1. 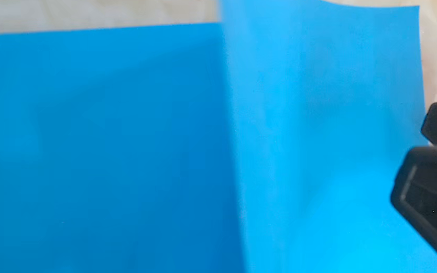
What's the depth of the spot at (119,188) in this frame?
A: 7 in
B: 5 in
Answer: B
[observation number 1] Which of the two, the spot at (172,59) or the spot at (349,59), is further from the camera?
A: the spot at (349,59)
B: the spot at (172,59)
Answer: A
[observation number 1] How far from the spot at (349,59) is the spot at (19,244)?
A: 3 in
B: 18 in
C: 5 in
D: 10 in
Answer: C
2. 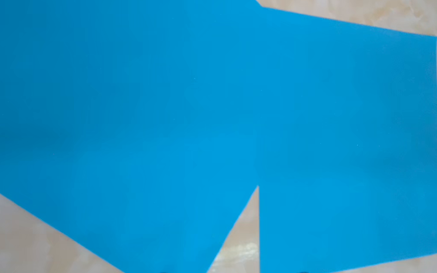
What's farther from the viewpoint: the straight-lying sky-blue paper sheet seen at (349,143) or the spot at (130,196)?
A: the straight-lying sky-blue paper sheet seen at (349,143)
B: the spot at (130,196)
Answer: A
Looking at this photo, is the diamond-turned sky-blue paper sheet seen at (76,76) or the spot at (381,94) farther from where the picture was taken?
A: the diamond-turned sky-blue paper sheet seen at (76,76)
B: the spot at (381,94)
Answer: B
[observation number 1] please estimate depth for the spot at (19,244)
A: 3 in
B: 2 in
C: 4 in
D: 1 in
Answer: C
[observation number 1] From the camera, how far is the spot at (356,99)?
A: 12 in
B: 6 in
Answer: B
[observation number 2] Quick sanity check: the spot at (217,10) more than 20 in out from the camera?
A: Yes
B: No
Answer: B
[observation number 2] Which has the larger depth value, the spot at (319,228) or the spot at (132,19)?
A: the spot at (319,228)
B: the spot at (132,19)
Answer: A
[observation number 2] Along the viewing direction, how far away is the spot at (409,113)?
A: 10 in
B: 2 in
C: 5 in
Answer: A
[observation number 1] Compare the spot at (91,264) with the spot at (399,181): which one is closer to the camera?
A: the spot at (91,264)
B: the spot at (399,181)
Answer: B
